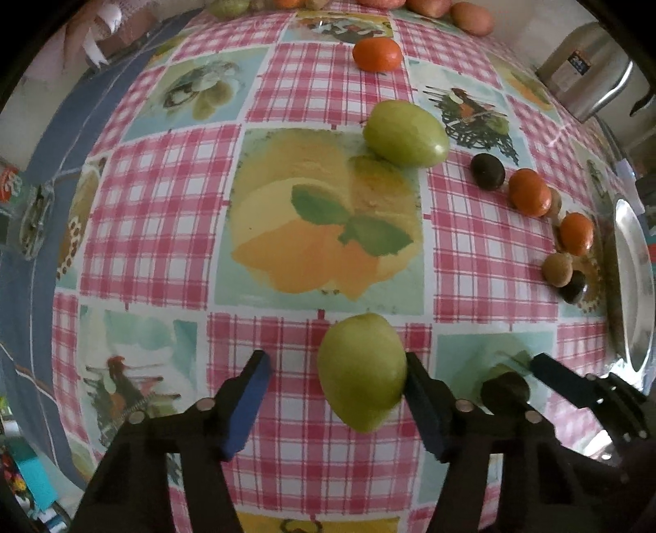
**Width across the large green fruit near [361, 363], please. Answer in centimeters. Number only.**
3.5

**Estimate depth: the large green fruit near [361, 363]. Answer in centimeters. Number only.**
8.9

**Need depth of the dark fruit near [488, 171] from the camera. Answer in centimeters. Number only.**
12.6

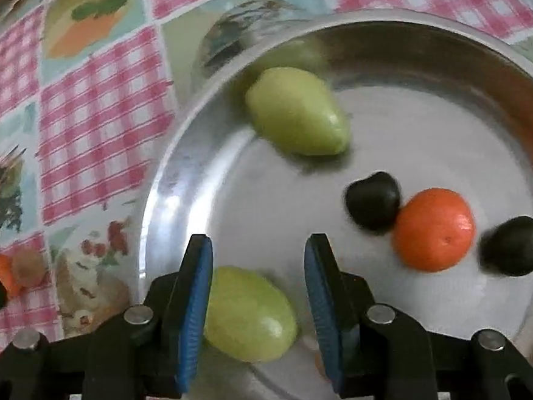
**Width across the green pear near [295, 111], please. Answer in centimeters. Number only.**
4.4

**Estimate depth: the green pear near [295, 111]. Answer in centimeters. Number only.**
16.6

